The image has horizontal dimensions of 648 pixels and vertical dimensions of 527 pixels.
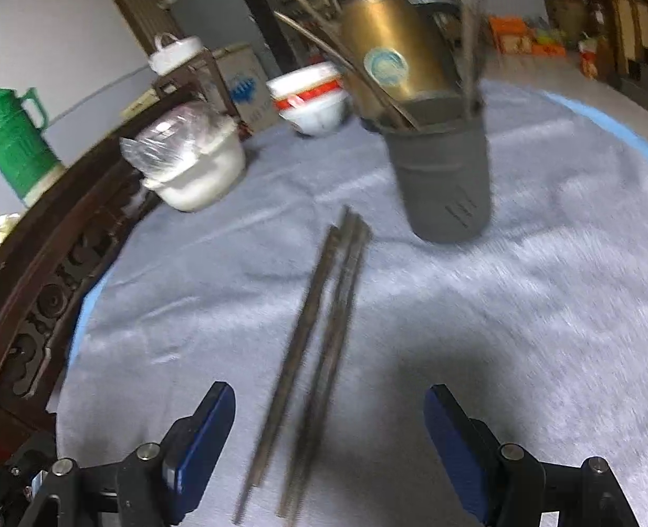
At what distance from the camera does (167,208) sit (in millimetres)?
568

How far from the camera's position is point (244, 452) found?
0.180m

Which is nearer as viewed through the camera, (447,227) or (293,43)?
(447,227)

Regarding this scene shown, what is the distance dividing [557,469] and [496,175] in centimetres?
28.6

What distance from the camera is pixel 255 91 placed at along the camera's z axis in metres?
2.072

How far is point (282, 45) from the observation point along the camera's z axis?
2.576 m

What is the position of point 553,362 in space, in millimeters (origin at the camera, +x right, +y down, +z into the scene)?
(134, 53, 147)

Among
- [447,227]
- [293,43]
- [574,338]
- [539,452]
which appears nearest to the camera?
[539,452]

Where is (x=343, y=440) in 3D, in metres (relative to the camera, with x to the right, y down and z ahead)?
(0.011, 0.101, 0.165)

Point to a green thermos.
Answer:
(12, 138)

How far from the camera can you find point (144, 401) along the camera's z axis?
0.245 m

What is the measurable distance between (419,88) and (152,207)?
595 millimetres

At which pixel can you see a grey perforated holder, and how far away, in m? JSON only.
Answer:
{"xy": [443, 181], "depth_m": 0.202}

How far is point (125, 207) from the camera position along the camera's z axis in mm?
583

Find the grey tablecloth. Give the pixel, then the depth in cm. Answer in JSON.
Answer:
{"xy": [557, 349], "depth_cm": 15.0}

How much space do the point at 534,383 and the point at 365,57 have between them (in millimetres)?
403

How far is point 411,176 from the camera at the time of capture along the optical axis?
0.701ft

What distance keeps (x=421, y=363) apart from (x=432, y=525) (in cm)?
9.6

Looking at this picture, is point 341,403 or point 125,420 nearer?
point 341,403

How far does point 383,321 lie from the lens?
213 millimetres
